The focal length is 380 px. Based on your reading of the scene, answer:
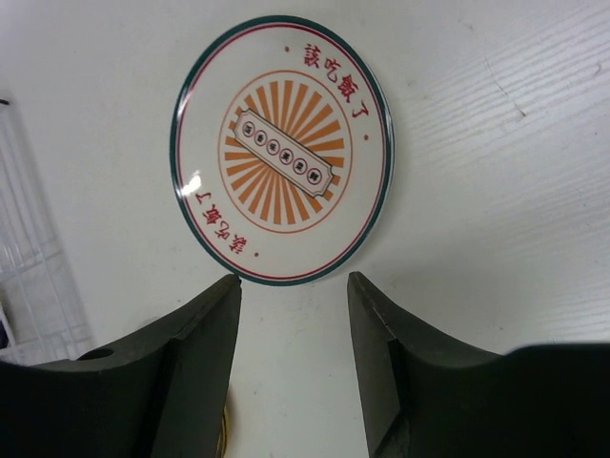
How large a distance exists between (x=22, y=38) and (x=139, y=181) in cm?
23.1

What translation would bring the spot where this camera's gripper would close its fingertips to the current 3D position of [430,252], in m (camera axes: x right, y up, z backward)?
(0.084, 0.006, -0.091)

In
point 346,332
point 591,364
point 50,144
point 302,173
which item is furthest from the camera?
point 50,144

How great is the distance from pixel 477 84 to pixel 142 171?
0.291 metres

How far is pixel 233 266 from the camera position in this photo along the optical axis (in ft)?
0.936

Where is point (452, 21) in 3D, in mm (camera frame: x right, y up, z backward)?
(83, 120, -212)

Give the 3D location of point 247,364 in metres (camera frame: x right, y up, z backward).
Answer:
(-0.052, -0.116, -0.331)

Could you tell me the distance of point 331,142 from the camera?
24.4cm

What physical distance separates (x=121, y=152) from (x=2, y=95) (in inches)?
8.71

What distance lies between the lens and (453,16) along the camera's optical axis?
0.212 m

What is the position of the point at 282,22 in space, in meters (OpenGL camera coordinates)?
(-0.015, 0.134, -0.239)

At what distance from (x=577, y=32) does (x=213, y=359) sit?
0.227 m

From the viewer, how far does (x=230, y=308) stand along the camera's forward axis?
5.02 inches

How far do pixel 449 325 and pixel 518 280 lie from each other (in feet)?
0.167

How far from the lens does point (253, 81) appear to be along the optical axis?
0.265m

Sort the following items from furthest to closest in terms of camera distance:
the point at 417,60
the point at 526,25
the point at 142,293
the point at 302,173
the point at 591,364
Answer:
the point at 142,293
the point at 302,173
the point at 417,60
the point at 526,25
the point at 591,364

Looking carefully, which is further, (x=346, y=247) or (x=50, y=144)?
(x=50, y=144)

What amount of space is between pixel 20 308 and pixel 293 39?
20.91 inches

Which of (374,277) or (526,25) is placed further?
(374,277)

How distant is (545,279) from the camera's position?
0.212 m

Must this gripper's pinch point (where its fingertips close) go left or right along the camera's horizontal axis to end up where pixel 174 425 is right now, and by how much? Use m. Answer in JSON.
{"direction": "left", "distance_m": 0.022}

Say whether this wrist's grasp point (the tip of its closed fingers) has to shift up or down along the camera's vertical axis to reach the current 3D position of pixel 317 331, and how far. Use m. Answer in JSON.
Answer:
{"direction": "down", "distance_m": 0.058}

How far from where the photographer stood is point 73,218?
42.0 centimetres

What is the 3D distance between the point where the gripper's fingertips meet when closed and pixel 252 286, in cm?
17.2

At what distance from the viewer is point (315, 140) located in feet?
0.818

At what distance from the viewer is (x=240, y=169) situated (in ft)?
0.925
